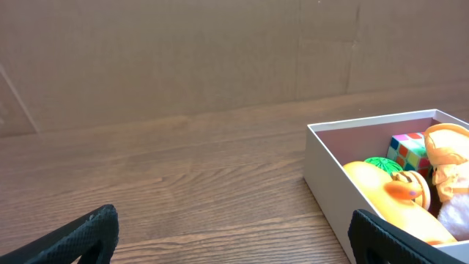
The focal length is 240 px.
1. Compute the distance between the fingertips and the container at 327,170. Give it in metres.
0.211
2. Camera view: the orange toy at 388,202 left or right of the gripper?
right
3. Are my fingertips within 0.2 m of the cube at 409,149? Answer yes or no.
No.
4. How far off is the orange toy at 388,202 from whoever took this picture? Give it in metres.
0.234
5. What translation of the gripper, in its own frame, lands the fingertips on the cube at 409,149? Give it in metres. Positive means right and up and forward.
[0.234, -0.088, 0.204]
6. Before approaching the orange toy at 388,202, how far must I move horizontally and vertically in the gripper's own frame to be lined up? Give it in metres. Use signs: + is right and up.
[0.152, -0.093]
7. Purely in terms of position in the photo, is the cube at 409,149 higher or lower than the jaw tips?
Higher.
